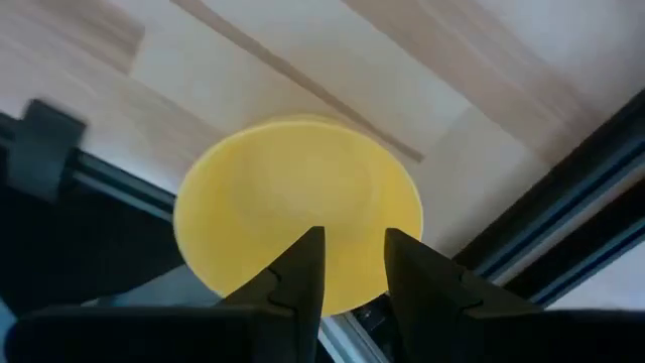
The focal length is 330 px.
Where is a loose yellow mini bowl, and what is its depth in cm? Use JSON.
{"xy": [298, 224], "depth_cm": 20.1}
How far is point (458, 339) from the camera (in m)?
0.060
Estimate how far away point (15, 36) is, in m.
0.159
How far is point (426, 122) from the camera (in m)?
0.180
